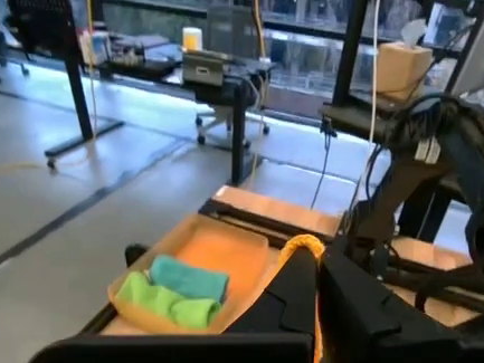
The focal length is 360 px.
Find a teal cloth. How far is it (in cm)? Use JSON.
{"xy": [195, 283], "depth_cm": 63.7}
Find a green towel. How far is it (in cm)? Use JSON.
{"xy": [190, 312], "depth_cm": 56.0}
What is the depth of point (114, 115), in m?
3.27
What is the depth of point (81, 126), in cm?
278.6
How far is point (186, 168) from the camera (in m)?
2.67
